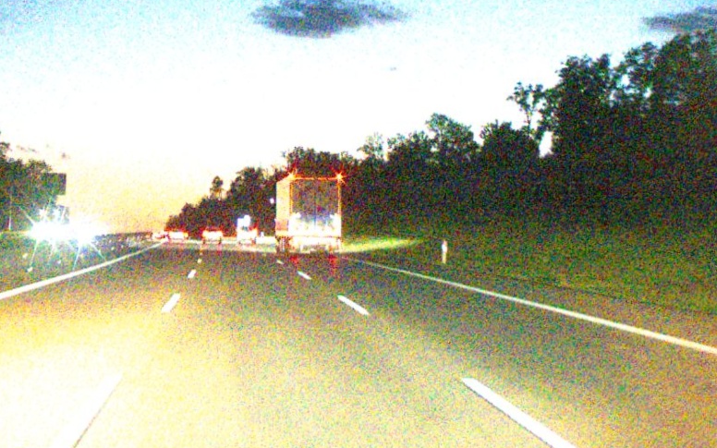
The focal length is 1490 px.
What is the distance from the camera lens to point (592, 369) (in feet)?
49.7

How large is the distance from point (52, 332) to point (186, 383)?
19.6 ft

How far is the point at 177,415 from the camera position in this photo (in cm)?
1127

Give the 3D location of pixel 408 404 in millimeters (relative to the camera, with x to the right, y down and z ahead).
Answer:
(404, 1388, 12126)

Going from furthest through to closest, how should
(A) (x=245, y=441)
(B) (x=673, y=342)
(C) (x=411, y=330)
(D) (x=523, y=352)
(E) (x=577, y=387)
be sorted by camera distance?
(C) (x=411, y=330) > (B) (x=673, y=342) > (D) (x=523, y=352) > (E) (x=577, y=387) > (A) (x=245, y=441)

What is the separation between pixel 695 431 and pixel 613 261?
36144 mm

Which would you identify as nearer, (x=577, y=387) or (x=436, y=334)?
(x=577, y=387)

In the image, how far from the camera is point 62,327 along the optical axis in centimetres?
1973

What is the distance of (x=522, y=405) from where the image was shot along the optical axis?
12172mm

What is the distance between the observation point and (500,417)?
37.7 feet

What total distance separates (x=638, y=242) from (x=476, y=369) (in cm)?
3636

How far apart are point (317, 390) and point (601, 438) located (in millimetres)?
3338

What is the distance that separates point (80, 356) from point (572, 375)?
17.3 ft

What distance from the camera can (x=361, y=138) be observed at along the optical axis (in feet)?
243

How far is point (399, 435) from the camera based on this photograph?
10502 millimetres

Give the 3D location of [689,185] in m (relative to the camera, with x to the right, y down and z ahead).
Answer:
(11.39, -1.28, 52.12)

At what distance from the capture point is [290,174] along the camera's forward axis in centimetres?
7365

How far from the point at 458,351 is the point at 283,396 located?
4.67 meters

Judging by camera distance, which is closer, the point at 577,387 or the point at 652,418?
the point at 652,418

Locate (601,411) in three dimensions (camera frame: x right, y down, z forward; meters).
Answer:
(1.90, 1.40, 11.82)

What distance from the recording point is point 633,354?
16.9 m

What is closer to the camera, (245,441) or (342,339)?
(245,441)

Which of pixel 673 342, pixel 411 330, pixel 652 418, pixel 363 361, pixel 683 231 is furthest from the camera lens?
pixel 683 231
